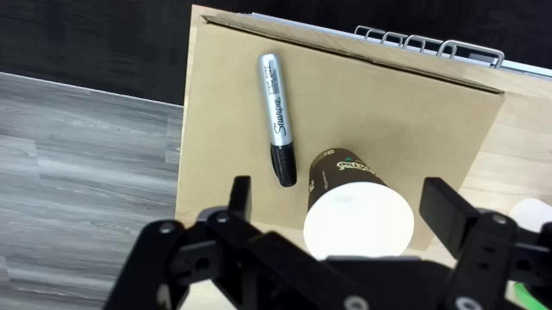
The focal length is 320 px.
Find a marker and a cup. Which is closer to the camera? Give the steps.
Marker: pixel (282, 156), depth ≈ 32.5 cm
Cup: pixel (359, 220), depth ≈ 25.3 cm
Compare the depths: 25.3 < 32.5
Closer to the camera: cup
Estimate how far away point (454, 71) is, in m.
0.367
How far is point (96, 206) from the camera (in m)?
1.444
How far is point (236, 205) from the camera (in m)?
0.126
